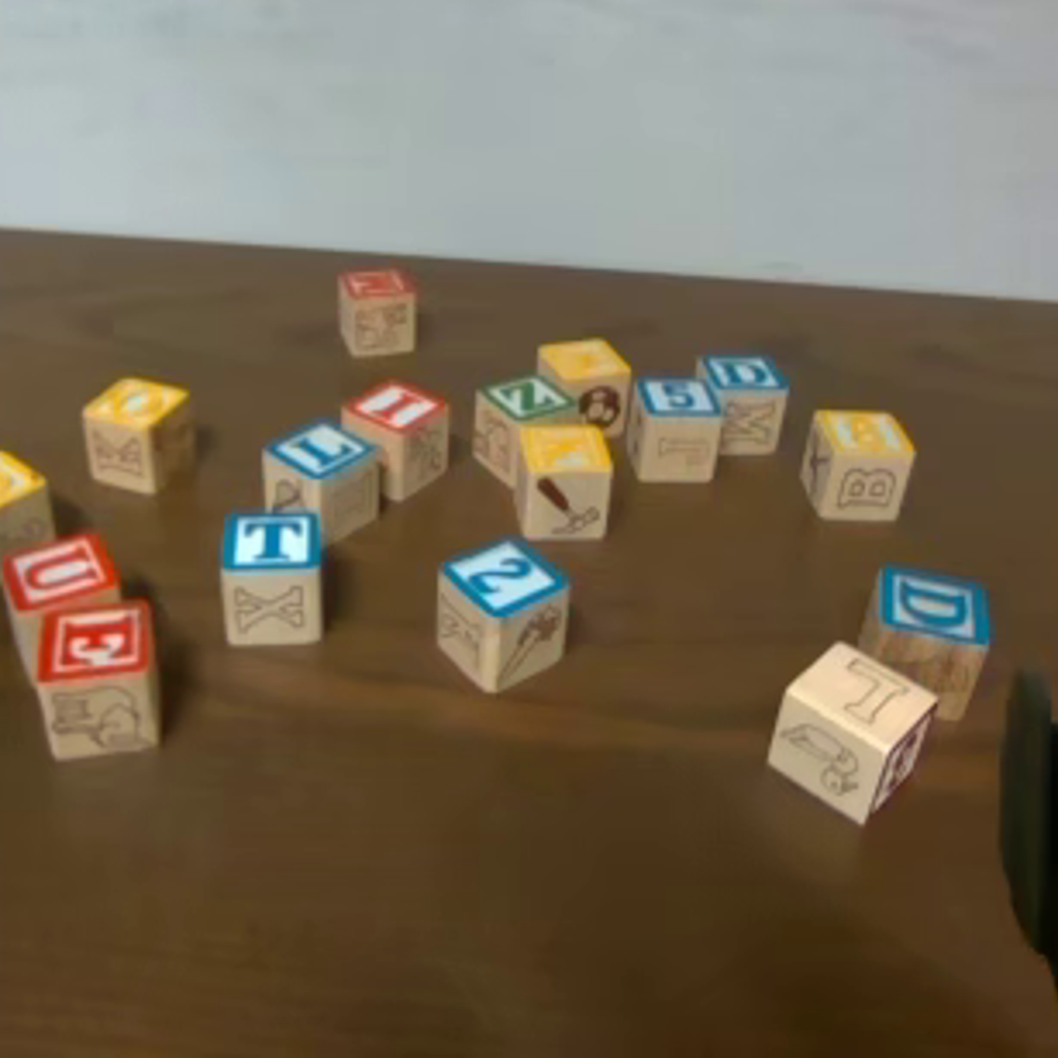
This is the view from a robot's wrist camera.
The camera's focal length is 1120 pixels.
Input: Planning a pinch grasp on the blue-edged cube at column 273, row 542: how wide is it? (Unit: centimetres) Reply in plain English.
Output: 3.0 cm
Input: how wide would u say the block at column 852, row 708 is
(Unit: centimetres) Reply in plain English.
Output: Something like 3.6 cm.
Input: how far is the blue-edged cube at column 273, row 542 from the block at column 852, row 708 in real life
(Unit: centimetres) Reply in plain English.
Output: approx 17.4 cm
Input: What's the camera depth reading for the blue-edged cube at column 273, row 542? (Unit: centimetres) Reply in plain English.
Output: Around 34.8 cm.
